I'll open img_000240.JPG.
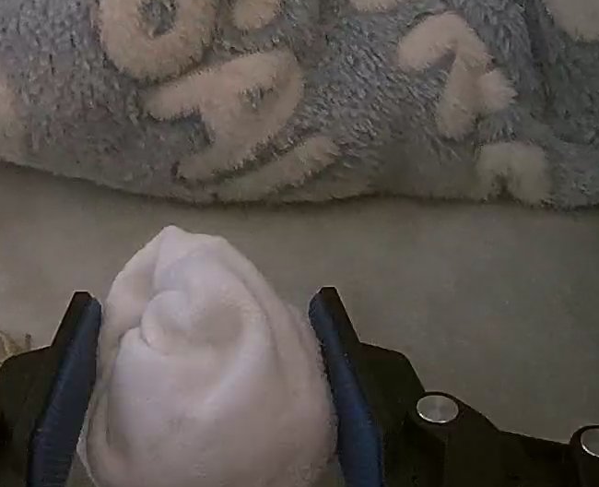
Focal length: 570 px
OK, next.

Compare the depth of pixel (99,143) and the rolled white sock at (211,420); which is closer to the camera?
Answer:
rolled white sock at (211,420)
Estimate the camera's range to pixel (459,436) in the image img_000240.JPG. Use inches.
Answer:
3.1
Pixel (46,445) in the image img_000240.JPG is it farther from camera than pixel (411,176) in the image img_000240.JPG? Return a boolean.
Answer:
false
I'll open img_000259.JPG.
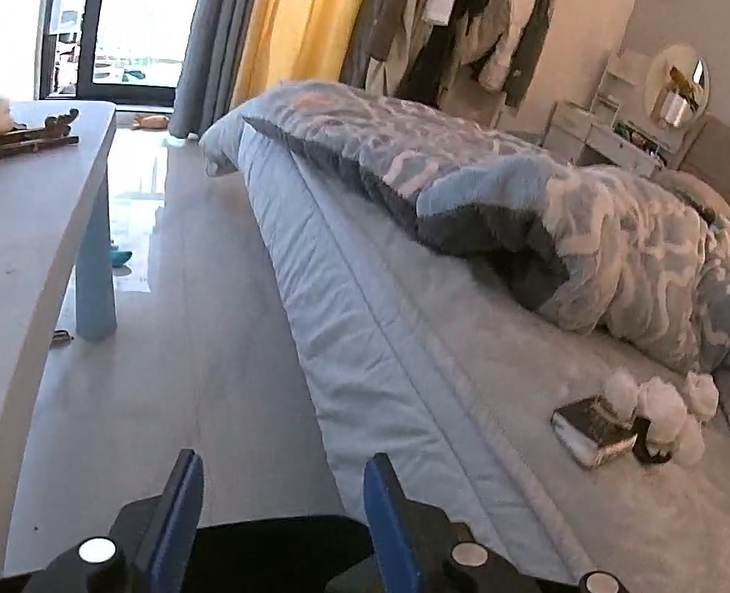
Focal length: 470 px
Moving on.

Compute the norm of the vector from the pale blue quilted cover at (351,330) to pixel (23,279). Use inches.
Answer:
14.2
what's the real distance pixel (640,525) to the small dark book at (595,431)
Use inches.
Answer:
3.3
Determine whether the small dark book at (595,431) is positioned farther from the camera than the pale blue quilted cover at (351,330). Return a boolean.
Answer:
false
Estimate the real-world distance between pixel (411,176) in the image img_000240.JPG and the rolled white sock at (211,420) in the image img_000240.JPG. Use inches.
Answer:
4.2
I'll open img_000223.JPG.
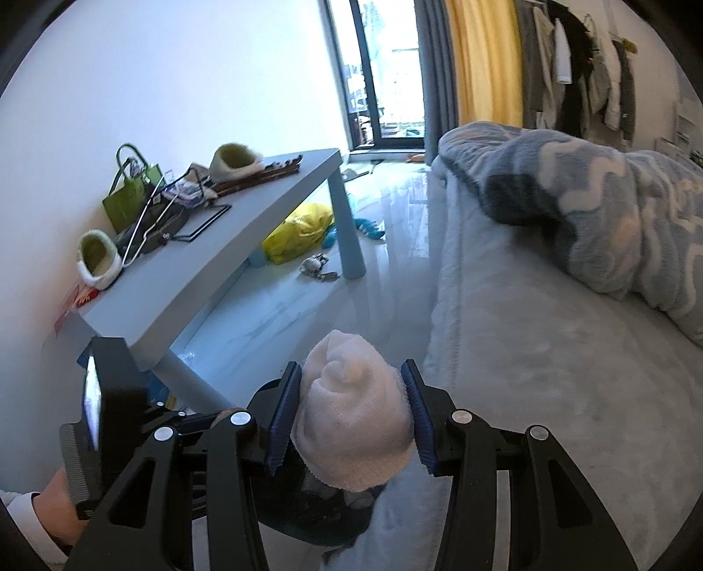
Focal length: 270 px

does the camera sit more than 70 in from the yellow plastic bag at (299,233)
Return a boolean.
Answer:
false
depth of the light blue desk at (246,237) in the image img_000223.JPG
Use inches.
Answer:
16.3
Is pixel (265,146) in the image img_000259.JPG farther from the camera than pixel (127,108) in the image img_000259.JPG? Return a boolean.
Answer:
false
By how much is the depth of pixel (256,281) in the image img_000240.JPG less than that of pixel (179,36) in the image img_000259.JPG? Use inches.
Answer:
68.5
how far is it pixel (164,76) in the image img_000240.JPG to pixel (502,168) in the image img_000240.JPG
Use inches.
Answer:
4.1
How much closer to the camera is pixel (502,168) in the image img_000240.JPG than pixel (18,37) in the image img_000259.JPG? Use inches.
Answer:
41.8
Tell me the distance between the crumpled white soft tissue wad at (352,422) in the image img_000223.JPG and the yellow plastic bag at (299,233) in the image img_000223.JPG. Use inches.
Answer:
42.1
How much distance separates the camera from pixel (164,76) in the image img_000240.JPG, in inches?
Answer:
5.7
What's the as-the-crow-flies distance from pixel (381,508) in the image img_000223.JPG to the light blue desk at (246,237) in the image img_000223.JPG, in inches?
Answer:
16.5
